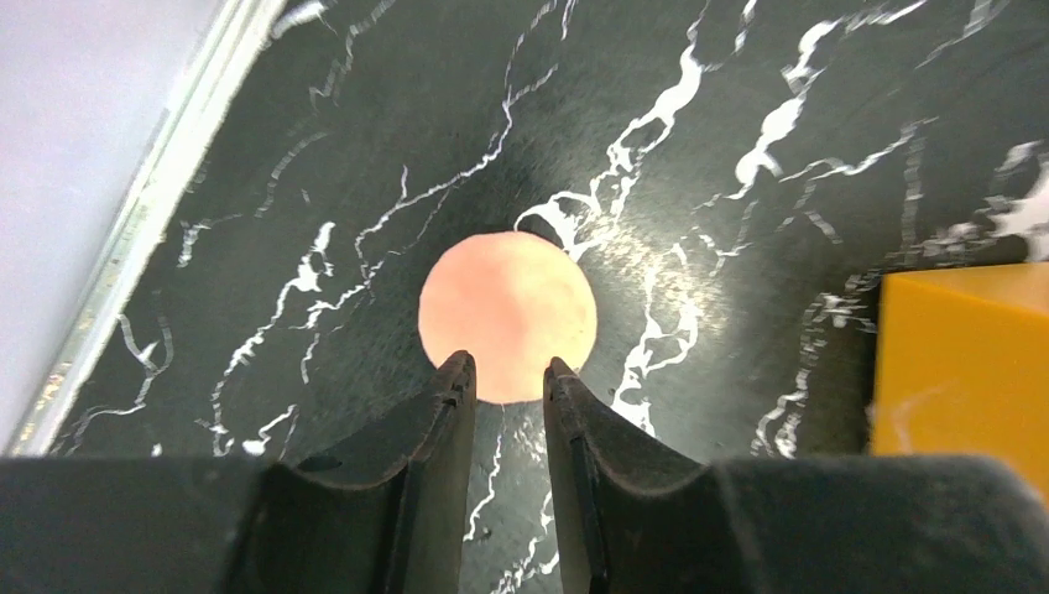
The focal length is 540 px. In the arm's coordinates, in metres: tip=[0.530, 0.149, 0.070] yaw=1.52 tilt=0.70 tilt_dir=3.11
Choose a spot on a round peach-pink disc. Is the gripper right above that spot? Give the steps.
Round peach-pink disc: pixel (507, 316)
Where the gripper would land: (509, 337)
Error right in the picture ≈ 0.000 m
Error up in the picture ≈ 0.007 m
Picture right, in the arm's axes = (cos(yaw), sin(yaw)) = (cos(1.52), sin(1.52)) = (0.051, 0.999)
Picture up, in the arm's axes = (-sin(yaw), cos(yaw)) = (-0.999, 0.051)
Move = error right × picture right + error up × picture up = 0.000 × (0.051, 0.999) + 0.007 × (-0.999, 0.051) = (-0.007, 0.000) m
New position = tip + move = (0.530, 0.149) + (-0.007, 0.000) = (0.523, 0.149) m
Length of the move = √((-0.007)² + 0.000²) = 0.007 m
Lined up (within 0.02 m)? 0.007 < 0.02, so yes
